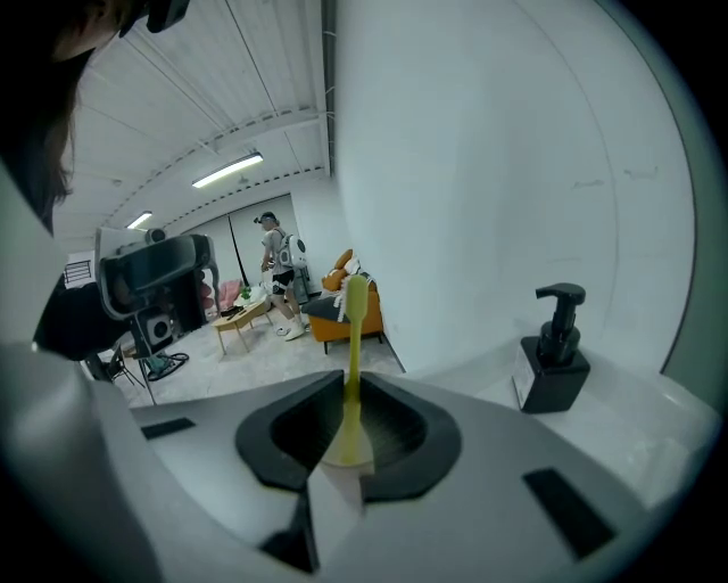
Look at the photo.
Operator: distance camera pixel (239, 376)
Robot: approx. 155.1 centimetres
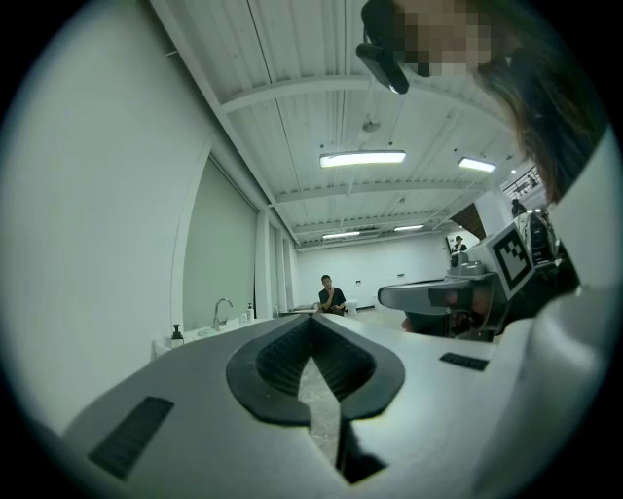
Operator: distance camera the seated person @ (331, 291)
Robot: approx. 253.2 centimetres
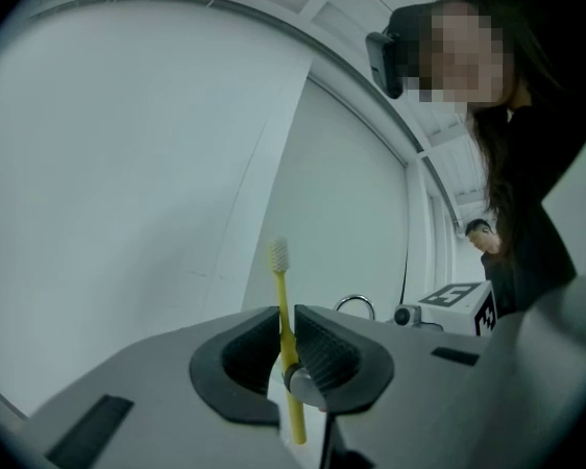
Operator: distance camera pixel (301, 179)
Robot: approx. 74.6 centimetres
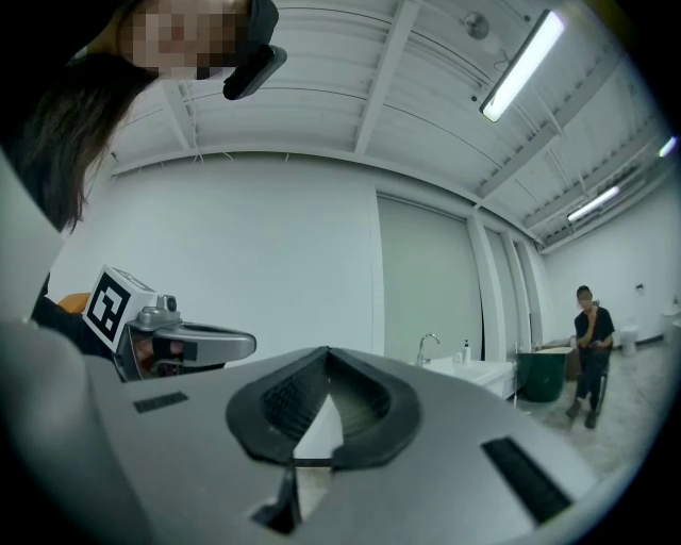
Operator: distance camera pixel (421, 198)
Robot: approx. 167.4 centimetres
